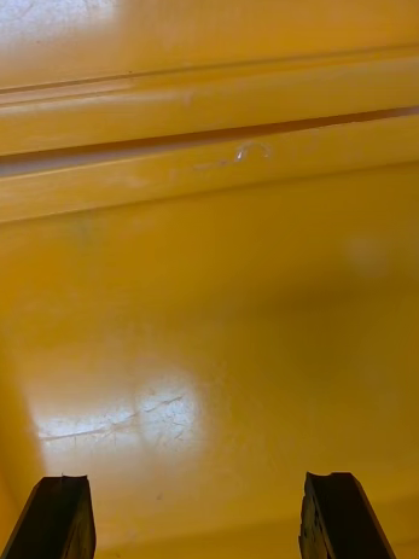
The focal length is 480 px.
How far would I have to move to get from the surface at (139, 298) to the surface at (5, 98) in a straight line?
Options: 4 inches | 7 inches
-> 4 inches
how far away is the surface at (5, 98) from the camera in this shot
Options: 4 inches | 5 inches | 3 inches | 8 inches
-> 8 inches
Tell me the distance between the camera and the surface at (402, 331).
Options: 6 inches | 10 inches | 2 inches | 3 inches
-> 10 inches
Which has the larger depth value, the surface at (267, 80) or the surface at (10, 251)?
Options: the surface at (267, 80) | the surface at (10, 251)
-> the surface at (10, 251)
